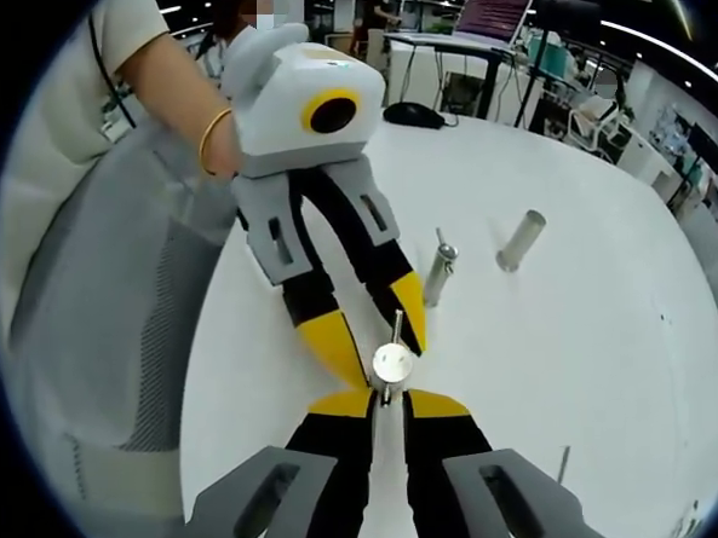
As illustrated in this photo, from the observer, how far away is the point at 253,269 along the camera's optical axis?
225 millimetres

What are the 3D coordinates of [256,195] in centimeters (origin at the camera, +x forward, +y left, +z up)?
(12.1, 5.3, 3.8)

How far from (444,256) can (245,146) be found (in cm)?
12.6

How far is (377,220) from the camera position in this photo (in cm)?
15.0

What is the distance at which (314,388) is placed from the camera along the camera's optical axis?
16.4cm

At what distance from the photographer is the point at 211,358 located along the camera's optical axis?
175mm

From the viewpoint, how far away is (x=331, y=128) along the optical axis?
4.27 inches

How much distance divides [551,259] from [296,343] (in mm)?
270

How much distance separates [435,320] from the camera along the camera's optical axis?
0.191 meters

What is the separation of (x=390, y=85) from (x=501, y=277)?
2.105 meters

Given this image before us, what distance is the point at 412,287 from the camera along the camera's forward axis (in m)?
0.141

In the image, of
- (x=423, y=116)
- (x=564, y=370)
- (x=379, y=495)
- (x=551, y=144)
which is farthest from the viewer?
(x=551, y=144)

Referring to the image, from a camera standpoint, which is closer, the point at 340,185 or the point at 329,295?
the point at 329,295

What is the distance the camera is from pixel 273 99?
0.274 feet

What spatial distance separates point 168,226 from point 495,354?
33.9 centimetres

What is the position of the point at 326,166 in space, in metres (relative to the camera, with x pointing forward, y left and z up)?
(0.142, 0.020, 0.060)

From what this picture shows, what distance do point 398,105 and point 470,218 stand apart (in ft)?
0.894

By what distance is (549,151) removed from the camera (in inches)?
15.20

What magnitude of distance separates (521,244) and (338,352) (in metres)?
0.177

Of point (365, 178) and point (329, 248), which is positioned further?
point (329, 248)

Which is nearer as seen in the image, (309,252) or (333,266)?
(309,252)

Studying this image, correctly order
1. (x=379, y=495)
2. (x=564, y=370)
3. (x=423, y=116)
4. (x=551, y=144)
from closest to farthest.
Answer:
(x=379, y=495), (x=564, y=370), (x=423, y=116), (x=551, y=144)

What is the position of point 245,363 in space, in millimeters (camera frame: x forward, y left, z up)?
(175, 89, -71)
